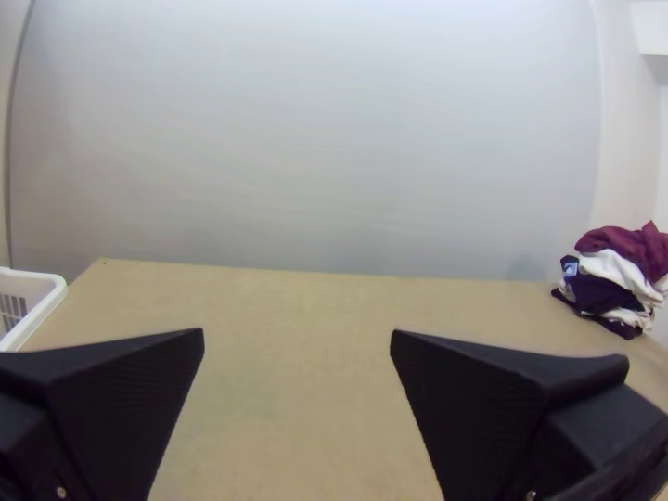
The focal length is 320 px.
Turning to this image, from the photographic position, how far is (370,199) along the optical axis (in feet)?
2.329

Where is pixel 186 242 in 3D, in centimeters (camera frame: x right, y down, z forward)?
(-31.4, -1.8, 63.6)

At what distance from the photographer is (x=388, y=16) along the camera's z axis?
0.577 metres

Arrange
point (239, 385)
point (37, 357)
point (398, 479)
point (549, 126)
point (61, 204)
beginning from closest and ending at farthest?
point (37, 357) < point (398, 479) < point (239, 385) < point (61, 204) < point (549, 126)

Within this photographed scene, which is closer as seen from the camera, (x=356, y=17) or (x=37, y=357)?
(x=37, y=357)

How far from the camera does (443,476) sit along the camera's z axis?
7.0cm

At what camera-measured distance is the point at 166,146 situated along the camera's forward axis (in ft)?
1.844

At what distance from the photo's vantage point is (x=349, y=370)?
0.293 m

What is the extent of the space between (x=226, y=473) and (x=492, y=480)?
17.4 centimetres

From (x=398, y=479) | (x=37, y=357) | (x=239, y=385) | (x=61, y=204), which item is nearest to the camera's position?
(x=37, y=357)

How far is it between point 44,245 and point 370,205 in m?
0.797

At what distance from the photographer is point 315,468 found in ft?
0.589

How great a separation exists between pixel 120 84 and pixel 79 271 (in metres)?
0.443

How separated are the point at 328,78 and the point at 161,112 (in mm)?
352

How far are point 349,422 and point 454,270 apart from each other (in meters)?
0.687

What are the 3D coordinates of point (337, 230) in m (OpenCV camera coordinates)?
(0.008, -0.044, 0.713)

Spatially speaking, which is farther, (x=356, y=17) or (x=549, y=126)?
(x=549, y=126)

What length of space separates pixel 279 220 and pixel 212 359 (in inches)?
17.38

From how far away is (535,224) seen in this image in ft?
2.852

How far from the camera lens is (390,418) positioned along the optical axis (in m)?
0.239

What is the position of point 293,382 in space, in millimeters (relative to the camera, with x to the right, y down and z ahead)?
(-33, 116, 262)

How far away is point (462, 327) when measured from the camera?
16.49 inches

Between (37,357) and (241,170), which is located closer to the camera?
(37,357)
